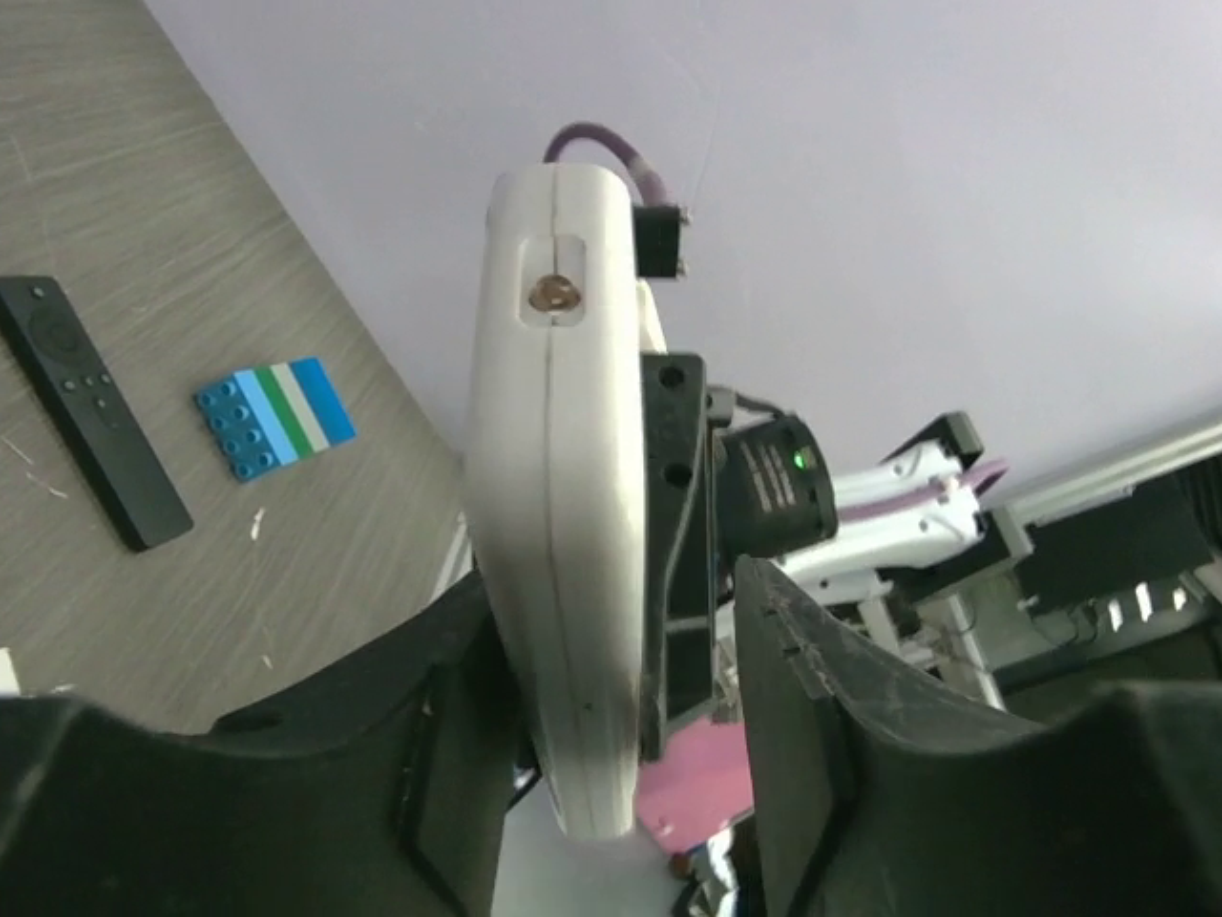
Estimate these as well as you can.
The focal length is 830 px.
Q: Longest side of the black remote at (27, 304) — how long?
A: ~0.149 meters.
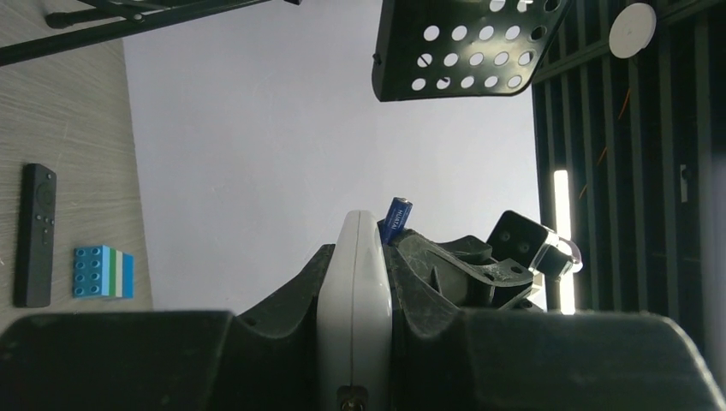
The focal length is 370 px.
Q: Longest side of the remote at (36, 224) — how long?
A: ~0.149 meters.
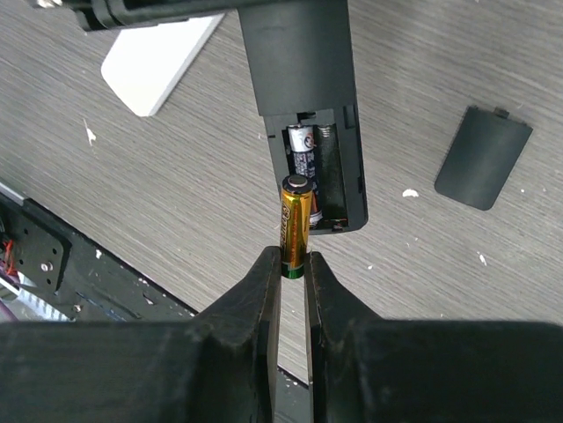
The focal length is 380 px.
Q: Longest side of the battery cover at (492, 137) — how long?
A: ~0.060 meters.
